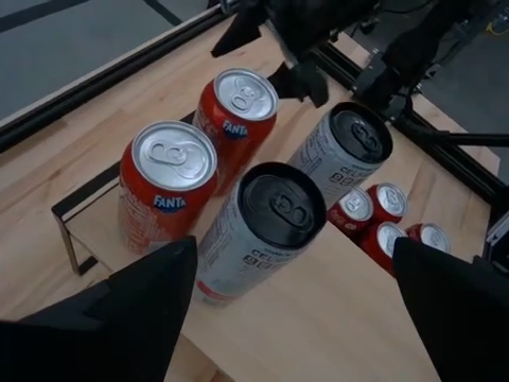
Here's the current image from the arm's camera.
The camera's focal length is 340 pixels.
side shift to align with the silver can at (341, 154) = 41 millimeters right
side shift to align with the red can at (235, 115) = 34 millimeters left
side shift to align with the silver-topped can at (351, 212) = 99 millimeters right
